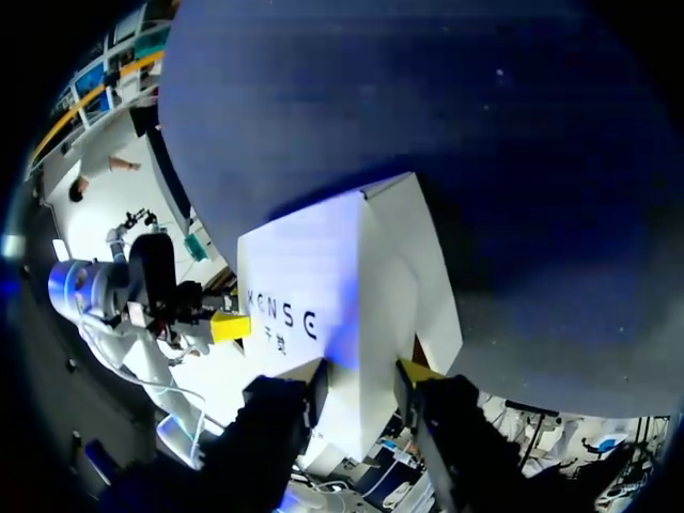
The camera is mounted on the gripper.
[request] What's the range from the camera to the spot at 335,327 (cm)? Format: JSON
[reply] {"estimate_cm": 10.0}
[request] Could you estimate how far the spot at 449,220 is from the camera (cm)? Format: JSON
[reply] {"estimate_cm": 11.0}
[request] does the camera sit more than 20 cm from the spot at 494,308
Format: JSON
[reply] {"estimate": false}
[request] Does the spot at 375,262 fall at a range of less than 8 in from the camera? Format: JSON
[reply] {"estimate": true}
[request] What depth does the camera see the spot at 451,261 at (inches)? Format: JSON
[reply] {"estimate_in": 4.9}
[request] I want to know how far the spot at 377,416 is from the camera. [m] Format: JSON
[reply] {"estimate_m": 0.102}
